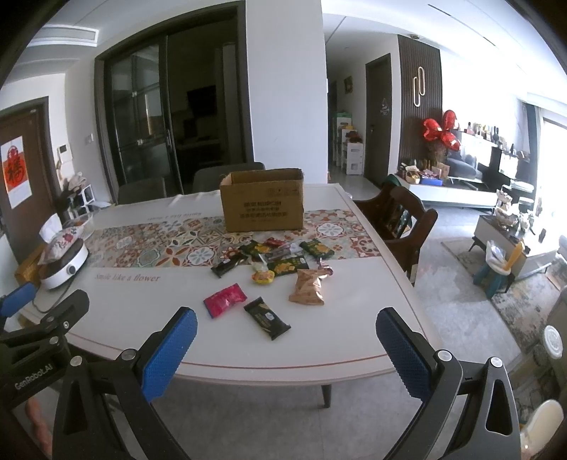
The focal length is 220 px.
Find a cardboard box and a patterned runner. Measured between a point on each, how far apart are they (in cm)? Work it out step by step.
Cardboard box: at (258, 200), depth ≈ 58.4 cm
Patterned runner: at (201, 241), depth ≈ 61.3 cm
Offset in the image plane ≈ 20.8 cm
Depth offset = 61.3 − 58.4 = 2.9 cm
Total distance = √(offset in the image plane² + depth offset²) = √(20.8² + 2.9²) = 21.0 cm
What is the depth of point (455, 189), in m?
2.136
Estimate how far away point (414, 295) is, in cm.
39.2
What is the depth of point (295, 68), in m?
1.244
